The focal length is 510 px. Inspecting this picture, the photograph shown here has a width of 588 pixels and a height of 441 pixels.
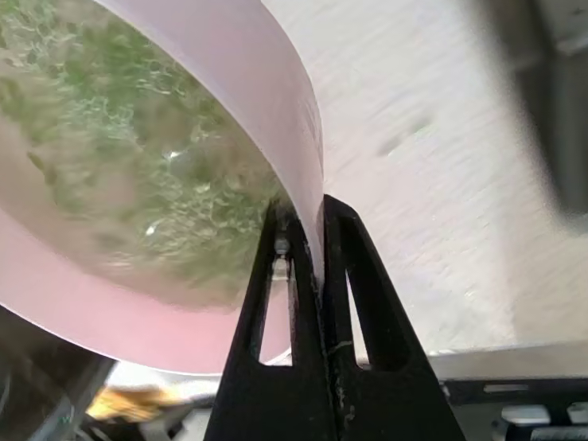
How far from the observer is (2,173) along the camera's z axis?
0.563 feet

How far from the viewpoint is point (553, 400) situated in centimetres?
41.6

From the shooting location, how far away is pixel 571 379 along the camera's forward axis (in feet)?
1.338

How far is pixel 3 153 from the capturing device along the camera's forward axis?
0.168m

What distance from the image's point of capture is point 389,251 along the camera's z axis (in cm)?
37.2

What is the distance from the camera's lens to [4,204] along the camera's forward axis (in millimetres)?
176

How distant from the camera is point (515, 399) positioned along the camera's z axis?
16.98 inches

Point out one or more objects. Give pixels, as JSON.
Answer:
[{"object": "bowl", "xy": [197, 50]}]

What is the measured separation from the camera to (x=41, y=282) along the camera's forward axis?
18.2 cm
